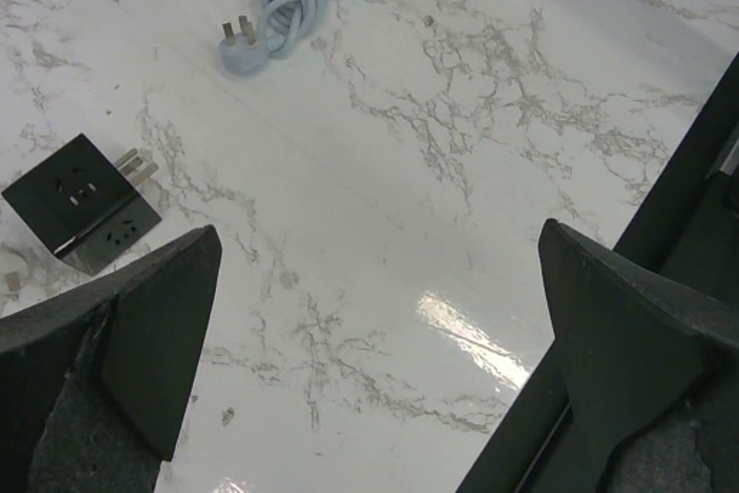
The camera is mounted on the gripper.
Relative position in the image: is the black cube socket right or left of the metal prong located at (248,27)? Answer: left
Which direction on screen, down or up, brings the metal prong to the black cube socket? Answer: down
